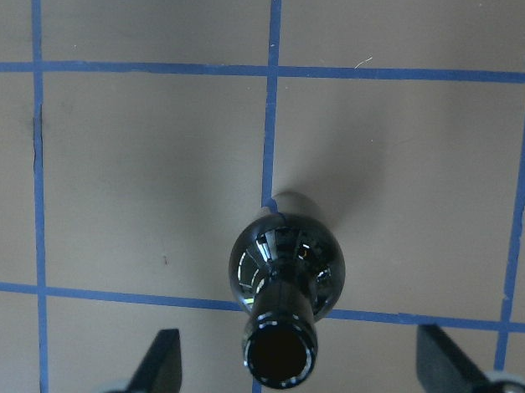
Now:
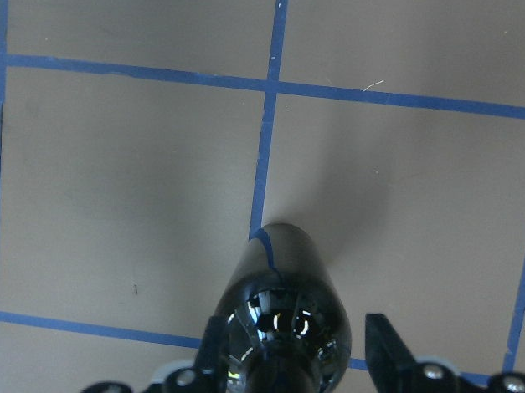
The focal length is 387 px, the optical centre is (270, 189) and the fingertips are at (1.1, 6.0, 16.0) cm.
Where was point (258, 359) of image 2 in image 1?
[264, 279]
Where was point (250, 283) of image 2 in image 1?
[258, 225]
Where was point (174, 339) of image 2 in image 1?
[201, 302]
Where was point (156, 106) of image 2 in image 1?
[173, 97]
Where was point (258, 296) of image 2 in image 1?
[265, 235]
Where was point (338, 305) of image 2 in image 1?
[334, 242]
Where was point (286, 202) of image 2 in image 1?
[292, 173]
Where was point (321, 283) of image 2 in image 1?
[320, 224]
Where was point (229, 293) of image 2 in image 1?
[240, 238]
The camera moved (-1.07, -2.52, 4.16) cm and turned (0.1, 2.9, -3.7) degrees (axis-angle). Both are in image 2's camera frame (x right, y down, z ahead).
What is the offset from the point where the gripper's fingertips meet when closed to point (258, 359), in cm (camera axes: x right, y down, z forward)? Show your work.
In image 1: (264, 279)
Lens distortion: small
Without the rotation = (264, 279) rotated by (-0.1, -2.9, 3.7) degrees = (239, 279)
Shift in y = 279 - 359 = -80 px
Pixels from centre = 279 - 189 = 90 px
Depth = (focal length × move down - pixels from centre × move ahead) / shift = (387 × (-2.52) - 90 × 4.16) / (-80) = (-975.24 - 374.4) / (-80) = -1349.64 / (-80) = 16.9 cm
Right of the camera = (x - centre x) × depth / focal length = (258 - 270) × 16.9 / 387 = -0.5 cm
Down from the camera = (y - centre y) × depth / focal length = (359 - 189) × 16.9 / 387 = 7.4 cm
Offset = (right, down, depth) - fingertips = (-0.5, 7.4, 16.9) - (1.1, 6.0, 16.0) = (-1.6, 1.4, 0.9) cm
Between the fingers? maybe
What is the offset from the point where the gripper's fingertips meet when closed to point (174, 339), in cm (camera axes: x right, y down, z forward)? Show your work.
In image 1: (201, 302)
Lens distortion: small
Without the rotation = (201, 302) rotated by (-0.1, -2.9, 3.7) degrees = (173, 299)
Shift in y = 299 - 339 = -40 px
Pixels from centre = 299 - 189 = 110 px
Depth = (focal length × move down - pixels from centre × move ahead) / shift = (387 × (-2.52) - 110 × 4.16) / (-40) = (-975.24 - 457.6) / (-40) = -1432.84 / (-40) = 35.8 cm
Right of the camera = (x - centre x) × depth / focal length = (174 - 270) × 35.8 / 387 = -8.9 cm
Down from the camera = (y - centre y) × depth / focal length = (339 - 189) × 35.8 / 387 = 13.9 cm
Offset = (right, down, depth) - fingertips = (-8.9, 13.9, 35.8) - (1.1, 6.0, 16.0) = (-10.0, 7.9, 19.8) cm
Between the fingers? no
